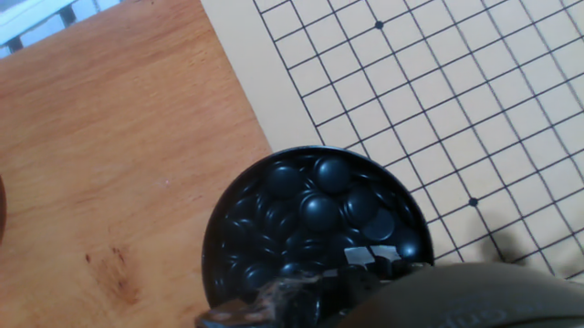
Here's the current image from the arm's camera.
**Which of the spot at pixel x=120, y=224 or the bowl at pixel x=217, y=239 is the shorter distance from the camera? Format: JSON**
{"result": "bowl at pixel x=217, y=239"}

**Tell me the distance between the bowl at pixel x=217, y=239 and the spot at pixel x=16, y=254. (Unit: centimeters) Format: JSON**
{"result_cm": 15.7}

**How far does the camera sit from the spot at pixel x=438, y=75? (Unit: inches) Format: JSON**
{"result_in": 11.2}

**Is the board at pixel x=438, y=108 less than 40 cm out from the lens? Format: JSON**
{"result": true}

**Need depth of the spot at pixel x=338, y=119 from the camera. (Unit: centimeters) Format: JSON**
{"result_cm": 28.5}

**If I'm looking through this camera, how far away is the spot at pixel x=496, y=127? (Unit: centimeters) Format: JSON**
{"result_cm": 27.8}

